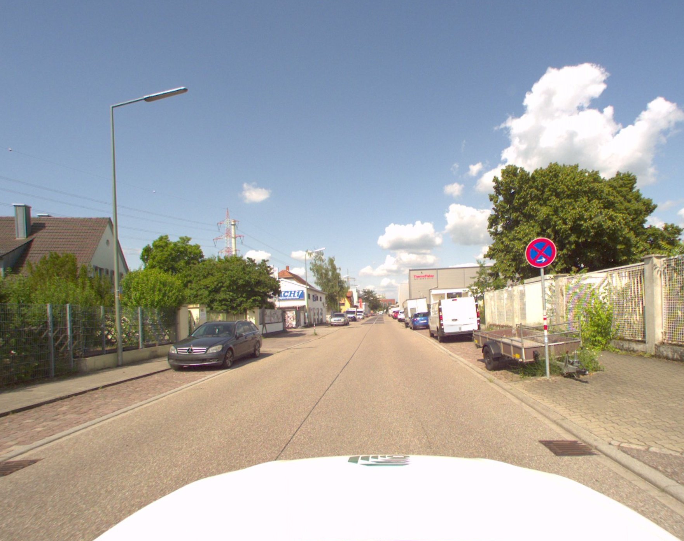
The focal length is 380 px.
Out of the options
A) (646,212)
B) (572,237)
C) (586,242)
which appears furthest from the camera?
(646,212)

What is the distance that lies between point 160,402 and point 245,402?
1.92 metres

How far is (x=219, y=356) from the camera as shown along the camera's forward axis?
1137 cm

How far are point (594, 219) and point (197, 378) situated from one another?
24193 millimetres

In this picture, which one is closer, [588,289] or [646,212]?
[588,289]

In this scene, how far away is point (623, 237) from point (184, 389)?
2700 cm

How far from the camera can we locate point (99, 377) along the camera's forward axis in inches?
400

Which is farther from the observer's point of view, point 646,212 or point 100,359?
point 646,212

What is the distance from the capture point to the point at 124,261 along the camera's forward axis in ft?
115

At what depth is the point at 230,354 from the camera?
1193cm

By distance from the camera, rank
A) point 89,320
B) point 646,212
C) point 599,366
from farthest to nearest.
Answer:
point 646,212, point 89,320, point 599,366

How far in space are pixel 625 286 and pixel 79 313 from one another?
15.5m

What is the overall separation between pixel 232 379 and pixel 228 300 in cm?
1692

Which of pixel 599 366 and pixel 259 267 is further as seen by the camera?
pixel 259 267

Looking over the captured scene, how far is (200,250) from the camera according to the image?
3122cm

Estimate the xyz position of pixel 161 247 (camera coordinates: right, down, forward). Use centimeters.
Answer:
(-1365, -153, 3047)

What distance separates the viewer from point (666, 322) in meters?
8.00

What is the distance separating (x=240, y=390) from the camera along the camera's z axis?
8041 millimetres

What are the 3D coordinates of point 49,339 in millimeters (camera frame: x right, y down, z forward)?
(-7576, 1845, 10405)

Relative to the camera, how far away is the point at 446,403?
592 cm

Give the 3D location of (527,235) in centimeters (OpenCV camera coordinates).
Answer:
(1308, -241, 2579)

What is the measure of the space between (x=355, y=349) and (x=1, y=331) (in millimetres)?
10569

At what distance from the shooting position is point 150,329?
52.9 feet
